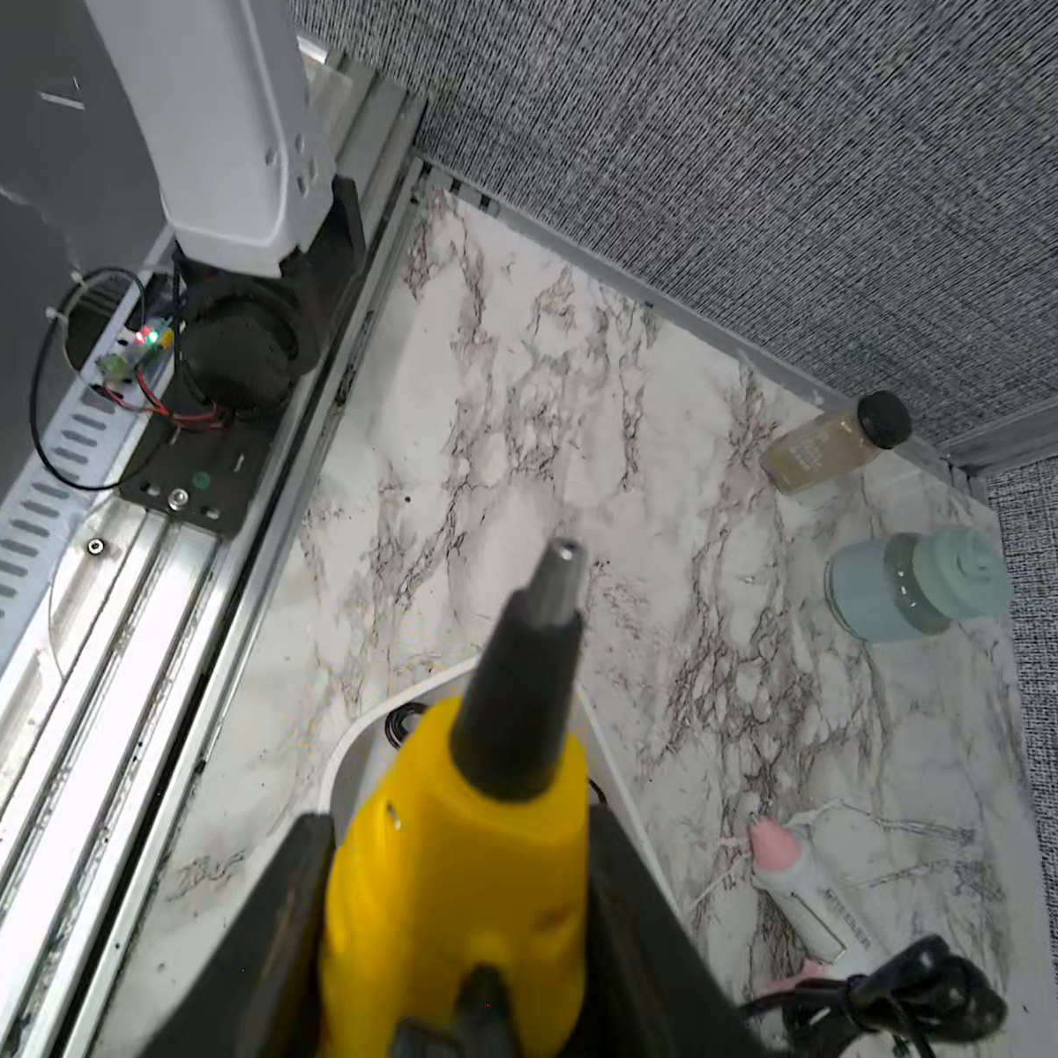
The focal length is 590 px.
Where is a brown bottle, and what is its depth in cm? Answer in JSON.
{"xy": [833, 439], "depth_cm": 49.3}
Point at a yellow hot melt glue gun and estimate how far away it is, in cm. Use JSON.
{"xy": [454, 880], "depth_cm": 6.8}
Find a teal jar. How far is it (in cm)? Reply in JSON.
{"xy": [917, 583], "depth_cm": 45.8}
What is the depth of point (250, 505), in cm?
37.4
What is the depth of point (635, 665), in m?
0.443
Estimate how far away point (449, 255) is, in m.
0.506
